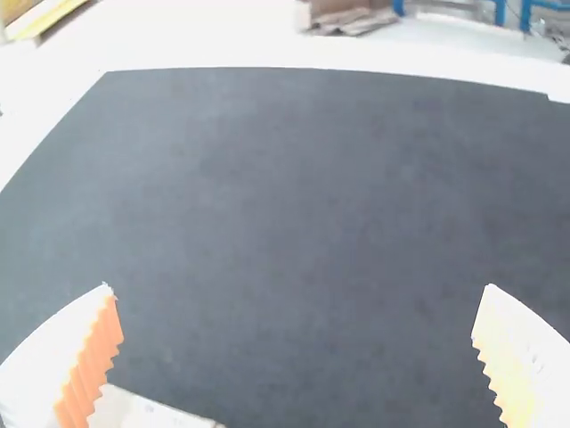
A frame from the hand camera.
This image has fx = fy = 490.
Which is closer: the spot at pixel (x=360, y=183), the spot at pixel (x=549, y=230)?
(A) the spot at pixel (x=549, y=230)
(B) the spot at pixel (x=360, y=183)
A
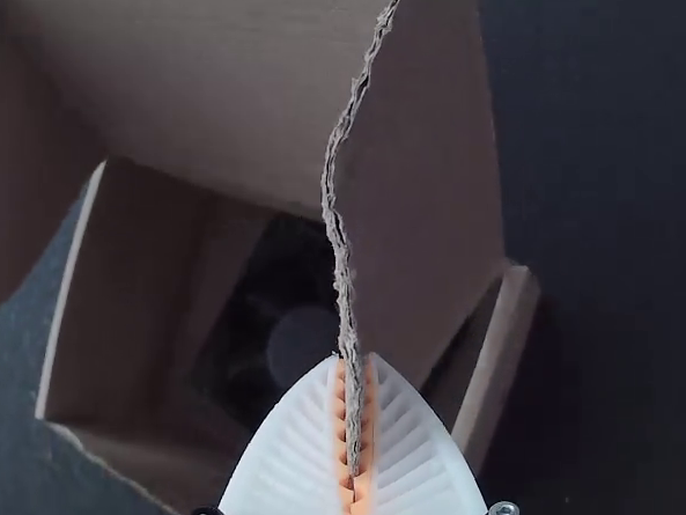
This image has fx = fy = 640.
Which is closer: the spot at pixel (x=609, y=58), the spot at pixel (x=258, y=223)?
(A) the spot at pixel (x=609, y=58)
(B) the spot at pixel (x=258, y=223)
A
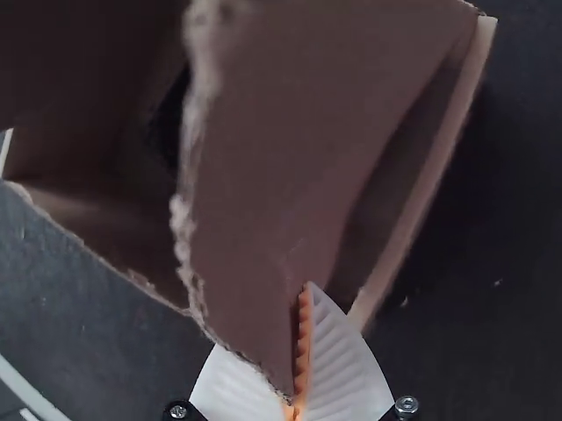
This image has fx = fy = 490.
Which is closer: the spot at pixel (x=535, y=118), the spot at pixel (x=115, y=120)?
(A) the spot at pixel (x=535, y=118)
(B) the spot at pixel (x=115, y=120)
A
